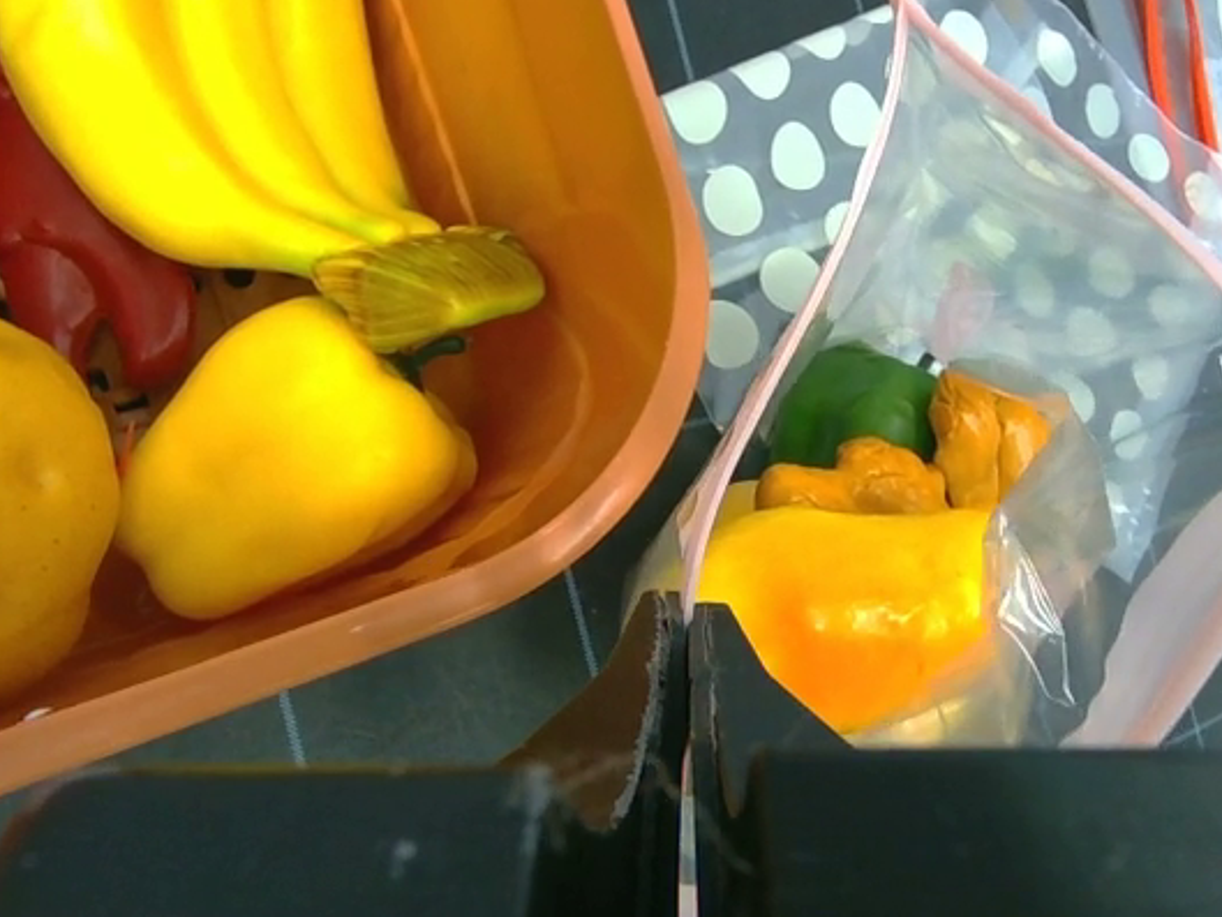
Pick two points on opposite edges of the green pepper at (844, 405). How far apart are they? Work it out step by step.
True size ≈ 5.3 cm
Edges: (781, 405), (927, 405)
Size in pixels = 927 - 781 = 146 px
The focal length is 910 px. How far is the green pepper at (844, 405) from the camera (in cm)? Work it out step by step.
Depth = focal length × true size / size in pixels = 910 × 5.3 / 146 = 33.0 cm
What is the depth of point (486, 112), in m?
0.25
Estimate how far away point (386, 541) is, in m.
0.24
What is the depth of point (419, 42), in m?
0.27
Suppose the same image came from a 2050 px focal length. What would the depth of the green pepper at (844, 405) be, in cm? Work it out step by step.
Depth = focal length × true size / size in pixels = 2050 × 5.3 / 146 = 74.4 cm
